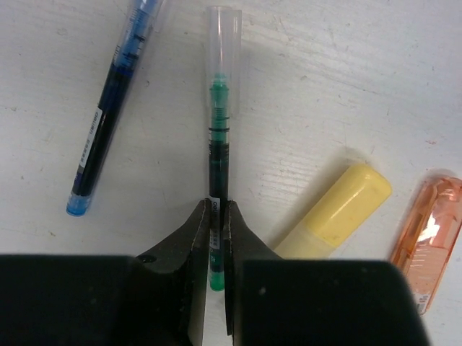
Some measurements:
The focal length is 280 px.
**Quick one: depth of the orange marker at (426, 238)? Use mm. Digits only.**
147

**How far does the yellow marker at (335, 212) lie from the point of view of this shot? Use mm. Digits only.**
134

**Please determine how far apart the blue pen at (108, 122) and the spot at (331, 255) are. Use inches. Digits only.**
5.4

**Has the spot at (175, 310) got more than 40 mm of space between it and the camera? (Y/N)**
Y

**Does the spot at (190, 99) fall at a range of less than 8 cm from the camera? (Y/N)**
N

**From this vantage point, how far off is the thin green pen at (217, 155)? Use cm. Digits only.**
13.3

